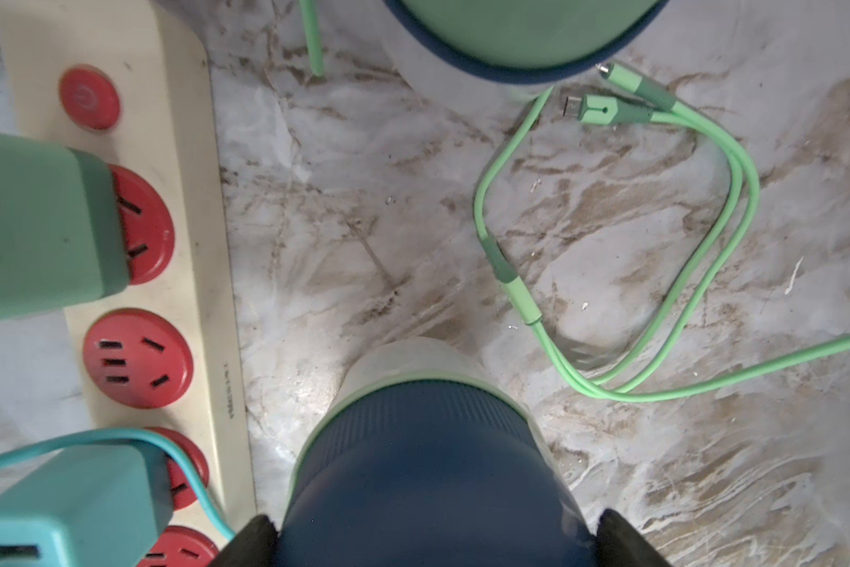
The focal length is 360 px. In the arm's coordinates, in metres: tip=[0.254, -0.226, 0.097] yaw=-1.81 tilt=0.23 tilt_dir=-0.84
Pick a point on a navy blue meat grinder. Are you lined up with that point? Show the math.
Navy blue meat grinder: pixel (430, 466)
Where the gripper would land: (413, 384)
Offset right in the image ≈ -0.003 m
Offset up in the image ≈ 0.027 m (as if seen from straight overhead; perspective puts the point's pixel below the landing spot)
Image right, in the arm's axes = (cos(yaw), sin(yaw)) = (cos(-1.81), sin(-1.81)) = (-0.237, -0.972)
Image up, in the arm's axes = (-sin(yaw), cos(yaw)) = (0.972, -0.237)
Move = offset right * image right + offset up * image up = -0.003 * (-0.237, -0.972) + 0.027 * (0.972, -0.237) = (0.027, -0.003) m
New position = tip + move = (0.254, -0.226) + (0.027, -0.003) = (0.281, -0.229) m
Length of the move = sqrt(0.027^2 + (-0.003)^2) = 0.027 m
Lined up (within 0.02 m)? 0.027 >= 0.02, so no
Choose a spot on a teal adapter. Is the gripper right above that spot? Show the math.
Teal adapter: pixel (63, 528)
Where the gripper would land: (413, 384)
Offset right in the image ≈ -0.101 m
Offset up in the image ≈ -0.001 m
Image right, in the arm's axes = (cos(yaw), sin(yaw)) = (cos(-1.81), sin(-1.81)) = (-0.237, -0.972)
Image up, in the arm's axes = (-sin(yaw), cos(yaw)) = (0.972, -0.237)
Move = offset right * image right + offset up * image up = -0.101 * (-0.237, -0.972) + (-0.001) * (0.972, -0.237) = (0.023, 0.098) m
New position = tip + move = (0.254, -0.226) + (0.023, 0.098) = (0.277, -0.128) m
Length of the move = sqrt(0.023^2 + 0.098^2) = 0.101 m
Lined up (within 0.02 m)? 0.101 >= 0.02, so no
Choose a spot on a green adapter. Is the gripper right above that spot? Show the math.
Green adapter: pixel (12, 228)
Where the gripper would land: (413, 384)
Offset right in the image ≈ -0.099 m
Offset up in the image ≈ 0.073 m
Image right, in the arm's axes = (cos(yaw), sin(yaw)) = (cos(-1.81), sin(-1.81)) = (-0.237, -0.972)
Image up, in the arm's axes = (-sin(yaw), cos(yaw)) = (0.972, -0.237)
Move = offset right * image right + offset up * image up = -0.099 * (-0.237, -0.972) + 0.073 * (0.972, -0.237) = (0.094, 0.079) m
New position = tip + move = (0.254, -0.226) + (0.094, 0.079) = (0.348, -0.147) m
Length of the move = sqrt(0.094^2 + 0.079^2) = 0.123 m
Lined up (within 0.02 m)? 0.123 >= 0.02, so no
